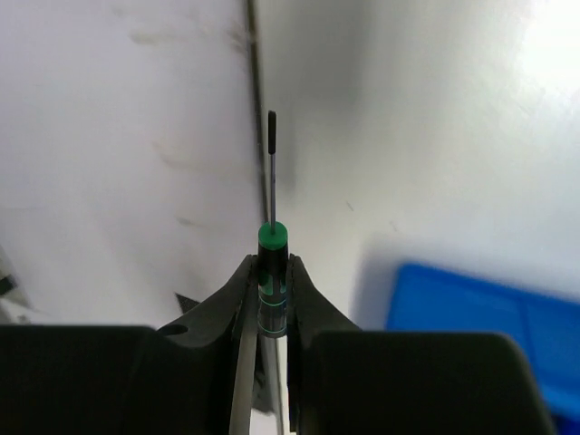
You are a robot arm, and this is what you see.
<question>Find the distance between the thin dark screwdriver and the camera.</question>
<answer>126 mm</answer>
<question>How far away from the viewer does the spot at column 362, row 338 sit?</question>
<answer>33 mm</answer>
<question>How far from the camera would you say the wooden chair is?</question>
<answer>not in the image</answer>
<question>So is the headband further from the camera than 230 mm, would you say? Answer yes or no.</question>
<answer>not in the image</answer>
